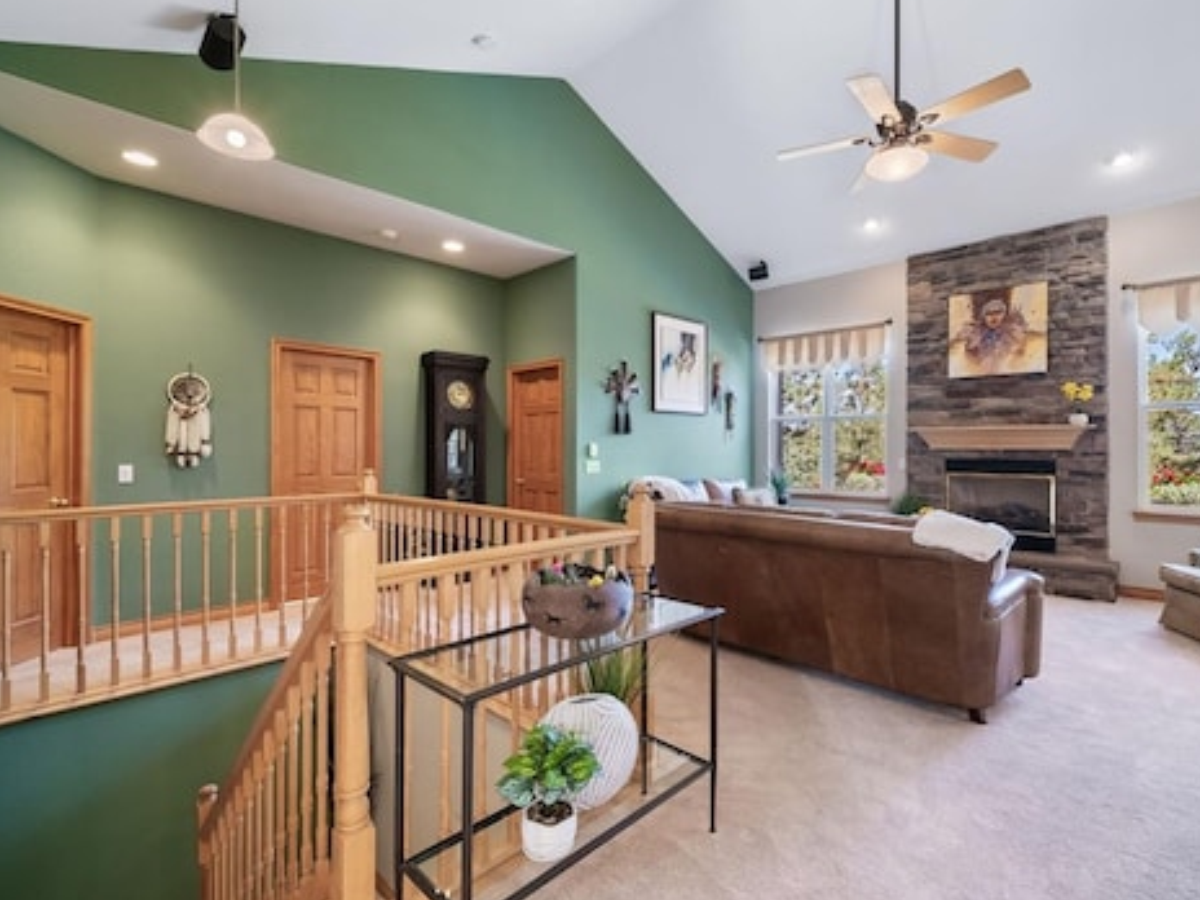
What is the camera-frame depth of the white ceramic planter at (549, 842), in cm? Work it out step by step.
Edges: (520, 839), (576, 839)
True size parallel to the image plane ≈ 15.1 cm
Size in the image = 576 − 520 = 56 px
Focal length ≈ 620 px
Depth = focal length × true size / size in the image = 620 × 15.1 / 56 = 167.2 cm
